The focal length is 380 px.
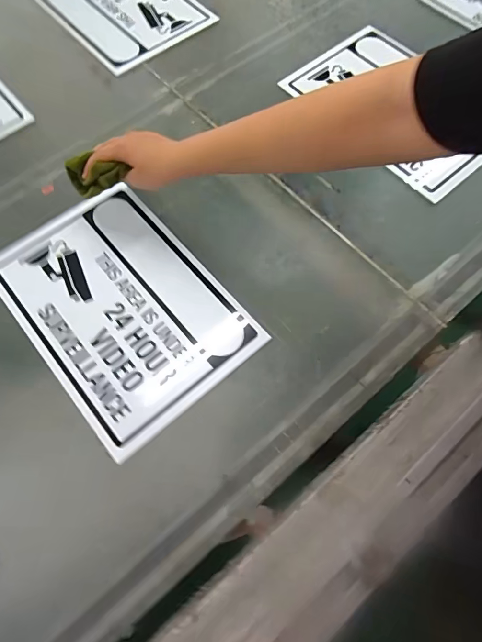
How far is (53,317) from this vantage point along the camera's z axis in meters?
0.496

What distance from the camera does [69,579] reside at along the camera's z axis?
39.5cm

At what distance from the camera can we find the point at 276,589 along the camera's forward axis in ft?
1.298

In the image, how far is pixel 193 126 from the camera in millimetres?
657

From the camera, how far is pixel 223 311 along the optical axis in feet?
1.700

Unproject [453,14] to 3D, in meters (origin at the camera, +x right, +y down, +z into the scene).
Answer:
(0.419, -0.613, 0.798)

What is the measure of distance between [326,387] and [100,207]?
42.3 cm

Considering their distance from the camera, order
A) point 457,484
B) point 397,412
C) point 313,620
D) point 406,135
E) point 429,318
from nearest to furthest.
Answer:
point 406,135, point 313,620, point 457,484, point 397,412, point 429,318

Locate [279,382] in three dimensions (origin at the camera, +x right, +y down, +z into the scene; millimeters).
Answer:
(47, 82, 491)

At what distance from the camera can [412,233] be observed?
0.593m

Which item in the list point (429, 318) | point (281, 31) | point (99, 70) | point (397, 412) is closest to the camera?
point (397, 412)

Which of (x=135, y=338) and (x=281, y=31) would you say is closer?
(x=135, y=338)

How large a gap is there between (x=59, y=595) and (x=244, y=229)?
1.683ft

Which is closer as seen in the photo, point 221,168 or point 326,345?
point 221,168

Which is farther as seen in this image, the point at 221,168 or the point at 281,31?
the point at 281,31

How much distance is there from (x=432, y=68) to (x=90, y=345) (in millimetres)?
447

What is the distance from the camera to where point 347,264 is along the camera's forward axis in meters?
0.558

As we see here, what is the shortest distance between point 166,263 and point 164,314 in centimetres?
8.1

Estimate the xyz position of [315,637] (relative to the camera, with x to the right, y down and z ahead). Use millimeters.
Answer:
(73, 317, 374)

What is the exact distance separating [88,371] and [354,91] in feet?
1.364

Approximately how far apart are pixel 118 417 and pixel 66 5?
2.727ft

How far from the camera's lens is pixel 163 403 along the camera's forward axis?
0.467m

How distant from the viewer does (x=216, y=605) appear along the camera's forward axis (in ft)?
1.290
